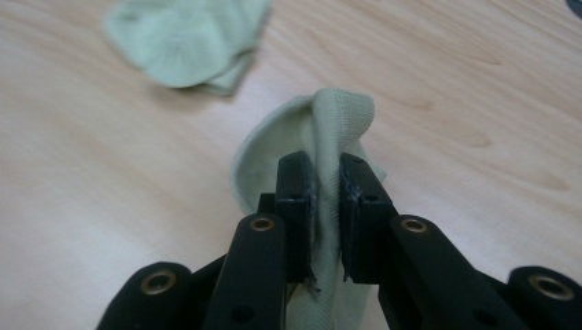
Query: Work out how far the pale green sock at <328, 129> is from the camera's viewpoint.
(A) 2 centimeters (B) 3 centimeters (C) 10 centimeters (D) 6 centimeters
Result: C
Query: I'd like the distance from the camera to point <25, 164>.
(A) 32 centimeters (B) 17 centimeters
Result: B
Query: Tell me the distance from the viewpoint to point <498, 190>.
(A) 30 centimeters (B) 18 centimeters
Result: B
